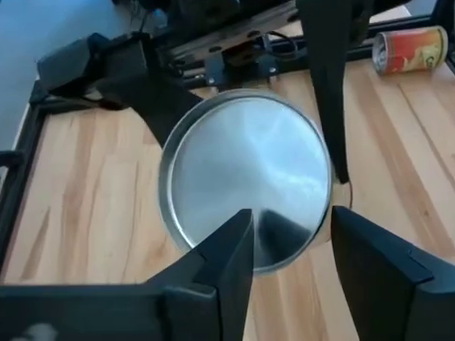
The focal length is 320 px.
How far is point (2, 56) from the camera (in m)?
2.163
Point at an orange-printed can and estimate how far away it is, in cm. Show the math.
Location: (409, 51)
Endpoints: (408, 30), (412, 69)
Apparent span = √((412 − 408)² + (69 − 30)²) = 39 px
True span ≈ 6.4 cm
Depth = focal length × true span / apparent span = 320 × 6.4 / 39 = 52.5 cm
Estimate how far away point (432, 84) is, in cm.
54.5
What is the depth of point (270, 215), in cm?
12.3
